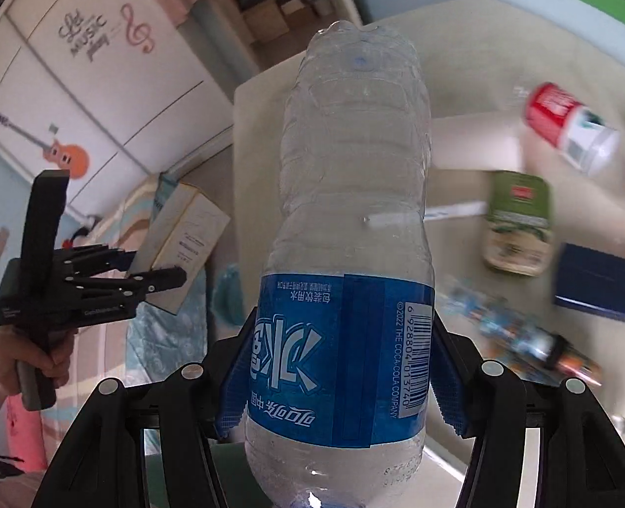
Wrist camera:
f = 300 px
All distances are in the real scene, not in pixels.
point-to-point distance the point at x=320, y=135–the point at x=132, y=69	1.93m
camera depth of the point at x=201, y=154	1.87m
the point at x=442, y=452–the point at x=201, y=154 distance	2.06m
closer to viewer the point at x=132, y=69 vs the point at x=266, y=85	the point at x=266, y=85
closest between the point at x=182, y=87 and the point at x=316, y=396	the point at x=316, y=396
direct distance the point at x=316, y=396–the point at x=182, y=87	1.95m
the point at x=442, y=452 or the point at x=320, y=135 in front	the point at x=320, y=135
